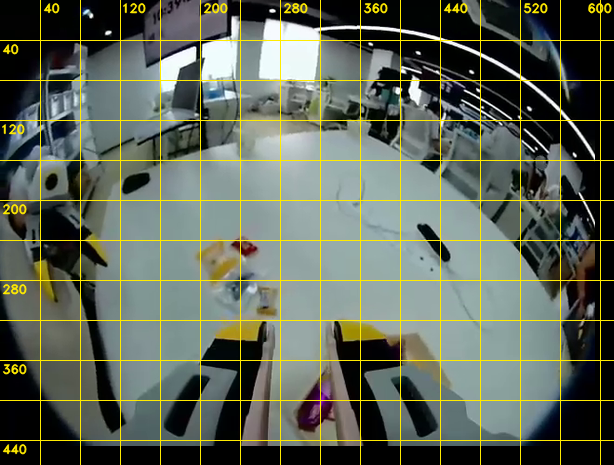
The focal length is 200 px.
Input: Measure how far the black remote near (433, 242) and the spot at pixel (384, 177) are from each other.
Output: 29.9 centimeters
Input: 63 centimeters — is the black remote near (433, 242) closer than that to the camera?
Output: Yes
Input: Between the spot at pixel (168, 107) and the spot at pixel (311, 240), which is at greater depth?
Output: The spot at pixel (168, 107)
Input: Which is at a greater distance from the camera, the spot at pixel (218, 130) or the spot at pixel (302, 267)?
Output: The spot at pixel (218, 130)
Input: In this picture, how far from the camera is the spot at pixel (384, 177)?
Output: 59.5 centimeters
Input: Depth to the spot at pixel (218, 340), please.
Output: 7.0 centimeters
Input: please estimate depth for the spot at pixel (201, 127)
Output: 75.0 centimeters
